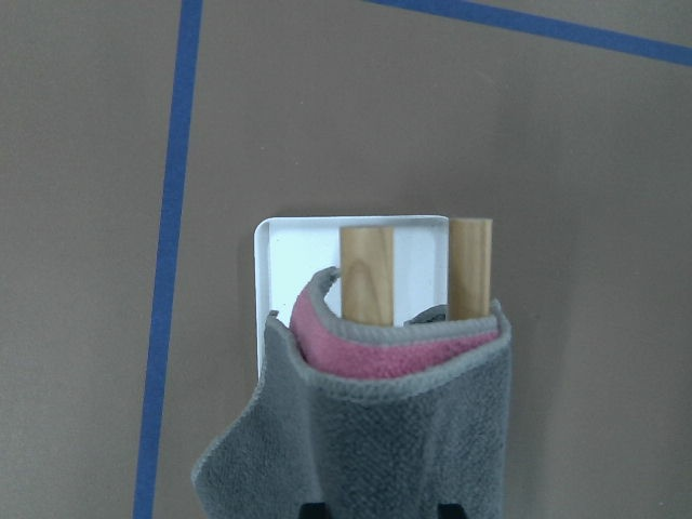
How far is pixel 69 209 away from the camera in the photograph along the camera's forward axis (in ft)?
0.815

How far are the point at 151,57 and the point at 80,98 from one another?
0.040 metres

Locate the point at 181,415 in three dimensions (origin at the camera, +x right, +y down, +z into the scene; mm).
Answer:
(-88, 81, 266)

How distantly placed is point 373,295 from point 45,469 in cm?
22.9

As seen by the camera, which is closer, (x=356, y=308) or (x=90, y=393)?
(x=356, y=308)

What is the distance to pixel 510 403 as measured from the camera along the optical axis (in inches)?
11.50

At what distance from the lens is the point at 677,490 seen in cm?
31.3

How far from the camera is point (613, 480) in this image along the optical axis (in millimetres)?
306

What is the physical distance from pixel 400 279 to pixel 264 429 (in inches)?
4.90

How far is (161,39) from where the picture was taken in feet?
0.807

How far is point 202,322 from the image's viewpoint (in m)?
0.263

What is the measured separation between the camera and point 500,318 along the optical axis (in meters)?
0.149

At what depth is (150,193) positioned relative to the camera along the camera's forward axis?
0.830ft

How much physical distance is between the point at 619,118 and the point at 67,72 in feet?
0.954

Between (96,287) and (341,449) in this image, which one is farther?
(96,287)

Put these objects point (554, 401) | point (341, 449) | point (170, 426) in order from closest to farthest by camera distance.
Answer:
point (341, 449) → point (170, 426) → point (554, 401)

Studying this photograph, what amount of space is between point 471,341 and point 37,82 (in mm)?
238

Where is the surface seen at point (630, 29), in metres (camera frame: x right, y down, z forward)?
(0.158, -0.129, 0.278)

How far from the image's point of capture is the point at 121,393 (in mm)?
261

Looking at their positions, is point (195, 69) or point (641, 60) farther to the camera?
point (641, 60)

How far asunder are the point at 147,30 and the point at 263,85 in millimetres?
61

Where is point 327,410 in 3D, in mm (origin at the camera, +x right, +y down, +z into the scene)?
(-5, 38, 128)

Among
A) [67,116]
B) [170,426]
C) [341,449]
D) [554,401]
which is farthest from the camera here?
[554,401]
